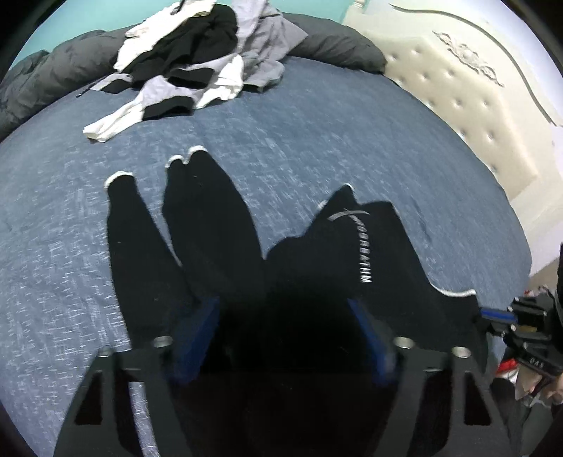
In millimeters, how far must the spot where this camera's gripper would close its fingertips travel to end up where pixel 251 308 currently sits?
46

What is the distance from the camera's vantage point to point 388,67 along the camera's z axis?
726 mm

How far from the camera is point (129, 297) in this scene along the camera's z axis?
149 millimetres

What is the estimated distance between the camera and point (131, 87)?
1.052ft

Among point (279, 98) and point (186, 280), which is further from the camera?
point (279, 98)

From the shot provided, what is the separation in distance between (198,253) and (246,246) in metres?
0.045

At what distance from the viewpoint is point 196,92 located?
31.3 cm

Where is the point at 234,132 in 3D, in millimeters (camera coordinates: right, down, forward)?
(-72, -166, 302)

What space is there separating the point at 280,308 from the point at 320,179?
0.199 m

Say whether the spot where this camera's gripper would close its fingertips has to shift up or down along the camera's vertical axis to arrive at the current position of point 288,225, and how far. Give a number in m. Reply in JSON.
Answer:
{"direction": "up", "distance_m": 0.051}

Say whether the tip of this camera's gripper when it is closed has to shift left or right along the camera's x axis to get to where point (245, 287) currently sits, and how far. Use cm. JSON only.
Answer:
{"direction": "left", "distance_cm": 3.0}

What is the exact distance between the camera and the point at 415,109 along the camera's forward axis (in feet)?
2.077

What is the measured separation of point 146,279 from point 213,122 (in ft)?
0.882

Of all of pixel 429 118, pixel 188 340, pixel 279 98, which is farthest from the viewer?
pixel 429 118

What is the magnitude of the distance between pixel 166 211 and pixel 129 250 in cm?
5.8

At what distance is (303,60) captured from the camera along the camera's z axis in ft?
2.012

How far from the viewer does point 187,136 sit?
27.5 cm

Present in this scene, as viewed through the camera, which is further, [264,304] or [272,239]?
[272,239]

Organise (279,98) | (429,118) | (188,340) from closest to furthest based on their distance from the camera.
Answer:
1. (188,340)
2. (279,98)
3. (429,118)

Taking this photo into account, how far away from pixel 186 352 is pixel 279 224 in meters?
0.187

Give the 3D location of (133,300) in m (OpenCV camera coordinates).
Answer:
(-0.126, 0.051, 0.149)

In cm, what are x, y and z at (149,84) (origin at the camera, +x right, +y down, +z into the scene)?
(-26.5, -31.3, 29.1)

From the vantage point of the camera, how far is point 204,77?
1.016 feet

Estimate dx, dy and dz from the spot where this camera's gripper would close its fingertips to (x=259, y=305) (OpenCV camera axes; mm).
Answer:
(-17, 17, 36)

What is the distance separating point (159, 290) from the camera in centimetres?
15.7

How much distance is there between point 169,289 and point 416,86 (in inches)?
45.76
